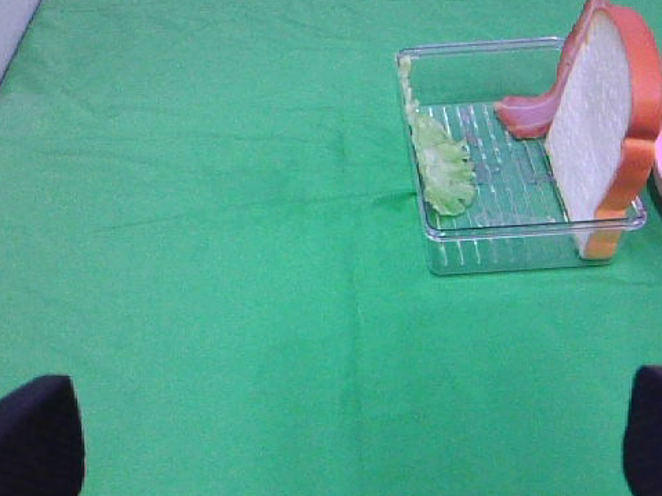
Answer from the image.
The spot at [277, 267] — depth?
Approx. 18.0 inches
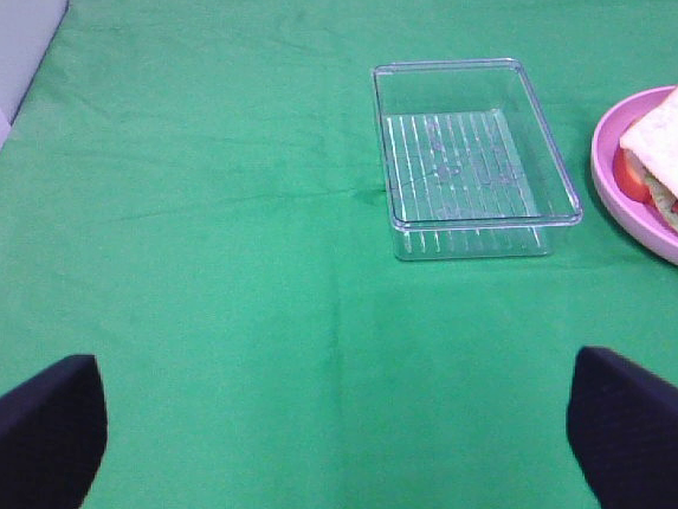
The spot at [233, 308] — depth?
Approx. 16.6 inches
